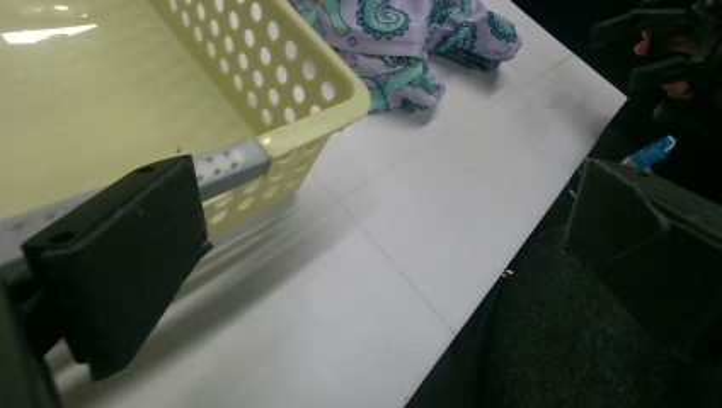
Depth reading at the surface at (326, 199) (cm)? 22.9cm.
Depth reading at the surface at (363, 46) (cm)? 27.5cm.
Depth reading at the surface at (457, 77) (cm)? 38.8cm.
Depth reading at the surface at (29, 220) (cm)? 8.3cm.
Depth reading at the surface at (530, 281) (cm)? 29.8cm.
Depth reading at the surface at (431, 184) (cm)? 27.9cm.
